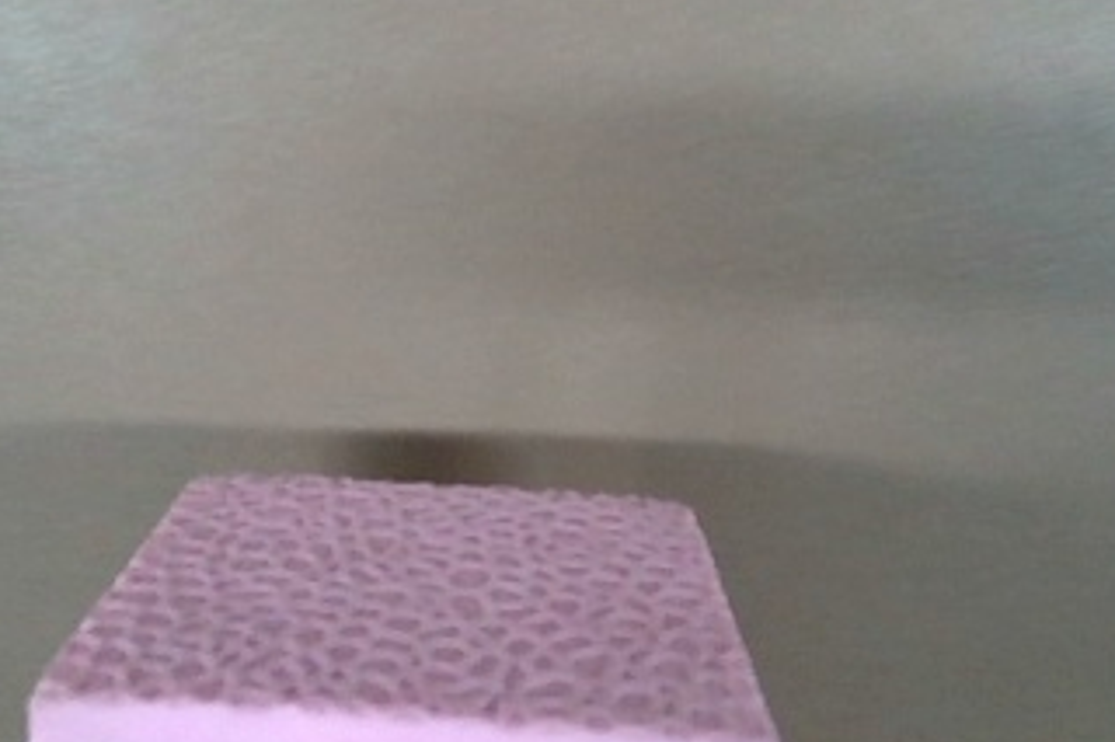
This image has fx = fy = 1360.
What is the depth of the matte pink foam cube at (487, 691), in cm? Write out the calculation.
Actual span ≈ 6.0 cm
Endpoints: (40, 686), (761, 695)
Span in the image = √((761 − 40)² + (695 − 686)²) = 721 px
Depth = focal length × actual span ÷ span in the image = 1360 × 6.0 ÷ 721 = 11.3 cm
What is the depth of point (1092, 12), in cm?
19.6
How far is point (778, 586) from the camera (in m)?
0.21
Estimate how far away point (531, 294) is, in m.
0.20
